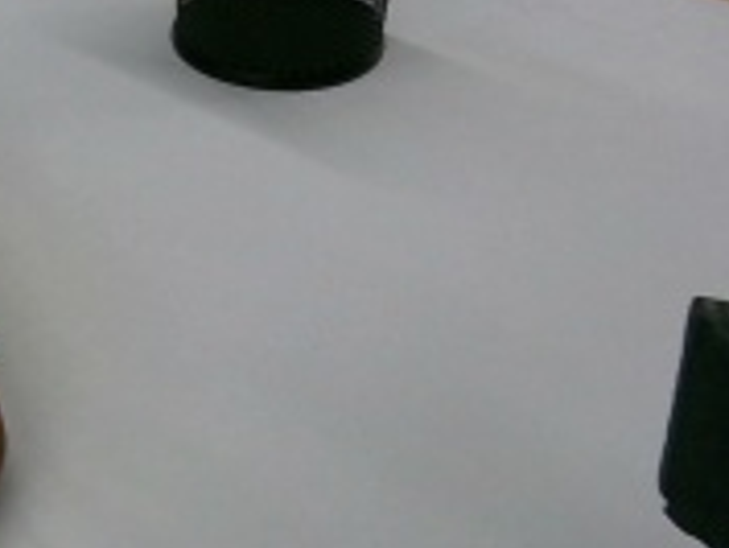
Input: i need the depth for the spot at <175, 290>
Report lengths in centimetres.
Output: The spot at <175, 290> sits about 23.7 cm away.
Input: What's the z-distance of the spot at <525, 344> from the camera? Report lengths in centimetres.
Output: Roughly 24.0 cm from the viewpoint.
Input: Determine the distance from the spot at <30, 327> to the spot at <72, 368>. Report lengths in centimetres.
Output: Around 1.9 cm.
